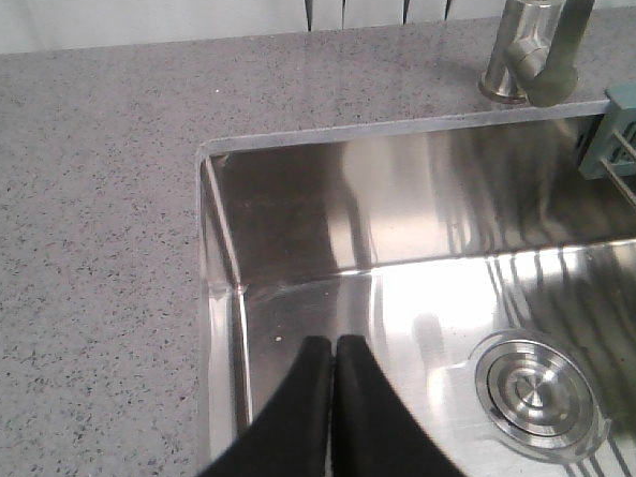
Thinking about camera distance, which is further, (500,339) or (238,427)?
(500,339)

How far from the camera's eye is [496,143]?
49.6cm

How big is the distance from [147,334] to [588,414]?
0.42m

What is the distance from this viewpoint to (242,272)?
555mm

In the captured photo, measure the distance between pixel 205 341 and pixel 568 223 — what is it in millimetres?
450

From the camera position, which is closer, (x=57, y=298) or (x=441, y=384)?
(x=57, y=298)

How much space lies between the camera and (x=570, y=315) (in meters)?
0.58

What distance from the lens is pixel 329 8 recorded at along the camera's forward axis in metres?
0.55

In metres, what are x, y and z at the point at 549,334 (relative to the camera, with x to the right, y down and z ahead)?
(0.239, 0.100, 0.561)

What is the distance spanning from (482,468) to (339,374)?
0.44m

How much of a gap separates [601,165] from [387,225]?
212 mm

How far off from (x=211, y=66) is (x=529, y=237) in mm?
394

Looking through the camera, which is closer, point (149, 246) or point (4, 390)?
point (4, 390)

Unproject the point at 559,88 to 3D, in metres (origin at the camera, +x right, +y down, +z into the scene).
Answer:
(0.189, -0.118, 0.418)

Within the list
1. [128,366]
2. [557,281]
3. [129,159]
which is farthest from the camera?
[557,281]

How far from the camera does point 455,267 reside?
60.6 centimetres

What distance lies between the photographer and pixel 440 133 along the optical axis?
18.75 inches

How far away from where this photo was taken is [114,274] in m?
0.35

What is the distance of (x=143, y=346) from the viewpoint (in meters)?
0.32

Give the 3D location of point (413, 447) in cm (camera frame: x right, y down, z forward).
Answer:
(1.2, 2.7, 7.0)

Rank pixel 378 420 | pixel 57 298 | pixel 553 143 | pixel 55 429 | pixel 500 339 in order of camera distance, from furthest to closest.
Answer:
pixel 500 339 > pixel 553 143 > pixel 57 298 > pixel 55 429 > pixel 378 420

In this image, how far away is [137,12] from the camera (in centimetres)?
51.3

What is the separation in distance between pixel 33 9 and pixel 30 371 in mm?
363
